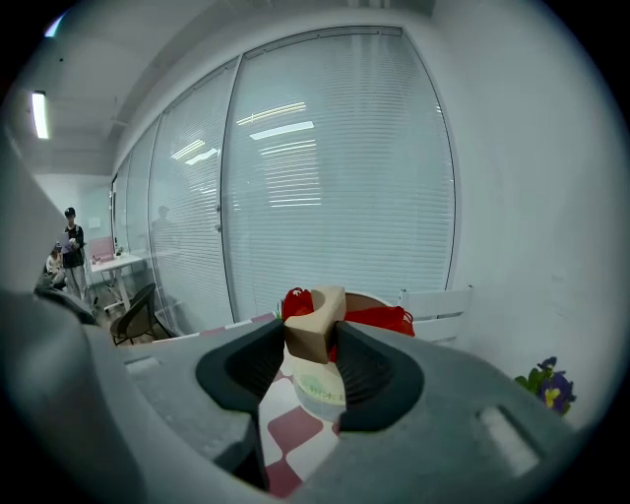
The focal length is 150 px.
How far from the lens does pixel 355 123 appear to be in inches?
19.96

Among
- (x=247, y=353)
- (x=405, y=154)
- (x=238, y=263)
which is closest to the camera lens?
(x=247, y=353)

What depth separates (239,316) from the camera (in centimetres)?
81.2

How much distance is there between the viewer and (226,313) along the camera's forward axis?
0.822 meters

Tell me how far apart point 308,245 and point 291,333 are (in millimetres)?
547

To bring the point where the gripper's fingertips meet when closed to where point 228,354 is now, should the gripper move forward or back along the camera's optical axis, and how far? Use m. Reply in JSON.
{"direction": "back", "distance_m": 0.054}

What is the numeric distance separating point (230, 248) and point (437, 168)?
3.423ft

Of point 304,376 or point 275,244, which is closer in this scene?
point 304,376

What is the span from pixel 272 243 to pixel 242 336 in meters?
0.637

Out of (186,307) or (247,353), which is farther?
(186,307)

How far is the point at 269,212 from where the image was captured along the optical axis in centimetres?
66.8

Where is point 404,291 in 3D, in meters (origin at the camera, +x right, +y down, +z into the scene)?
(0.334, 0.159, 0.487)

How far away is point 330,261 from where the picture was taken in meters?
0.628

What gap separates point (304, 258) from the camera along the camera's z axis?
65.6 cm

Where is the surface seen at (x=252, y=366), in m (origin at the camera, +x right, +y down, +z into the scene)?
(-0.033, 0.064, 0.065)

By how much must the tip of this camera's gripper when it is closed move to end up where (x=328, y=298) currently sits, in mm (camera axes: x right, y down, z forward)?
(20, -9, 21)

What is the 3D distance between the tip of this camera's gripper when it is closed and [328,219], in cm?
53.2

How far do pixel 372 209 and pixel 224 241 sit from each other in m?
0.751

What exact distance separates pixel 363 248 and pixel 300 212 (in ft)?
1.003

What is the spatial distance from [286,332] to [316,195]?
57.6 centimetres

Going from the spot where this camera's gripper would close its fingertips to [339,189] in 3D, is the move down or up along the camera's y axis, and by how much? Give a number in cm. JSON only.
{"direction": "up", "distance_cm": 29.3}

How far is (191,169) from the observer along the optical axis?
2.487 ft

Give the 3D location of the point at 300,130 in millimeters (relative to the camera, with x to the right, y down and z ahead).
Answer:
(-56, -538, 572)

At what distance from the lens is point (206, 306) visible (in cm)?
87.5

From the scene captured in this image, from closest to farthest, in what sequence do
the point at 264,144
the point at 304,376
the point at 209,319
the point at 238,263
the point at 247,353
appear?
1. the point at 247,353
2. the point at 304,376
3. the point at 264,144
4. the point at 238,263
5. the point at 209,319

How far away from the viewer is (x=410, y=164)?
18.92 inches

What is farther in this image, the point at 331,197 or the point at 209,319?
the point at 209,319
